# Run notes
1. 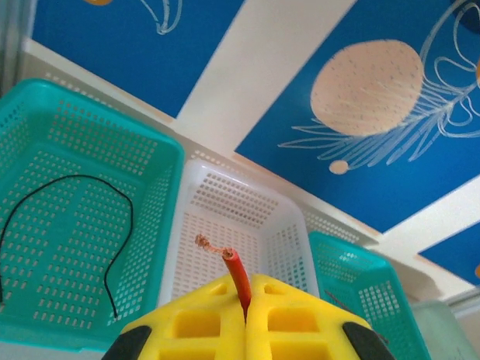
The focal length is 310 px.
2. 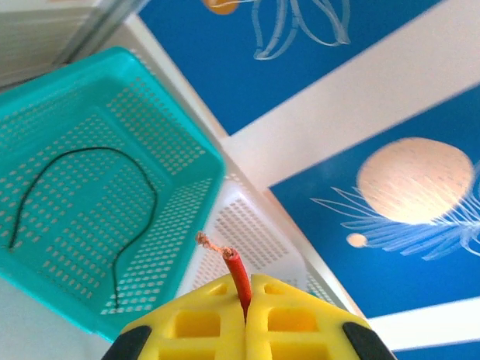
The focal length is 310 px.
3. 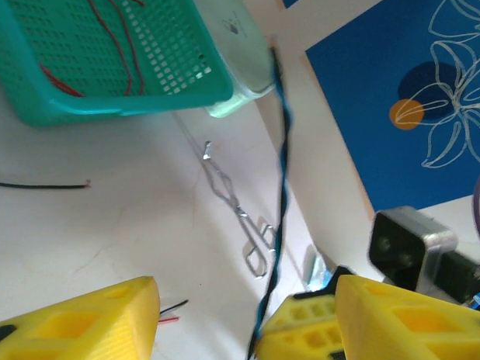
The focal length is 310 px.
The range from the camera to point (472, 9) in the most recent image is 53 centimetres.
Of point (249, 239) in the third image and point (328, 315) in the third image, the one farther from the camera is point (249, 239) in the third image.
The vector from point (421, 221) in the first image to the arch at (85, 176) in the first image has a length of 70 centimetres.
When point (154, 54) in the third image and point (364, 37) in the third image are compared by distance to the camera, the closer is point (154, 54) in the third image.
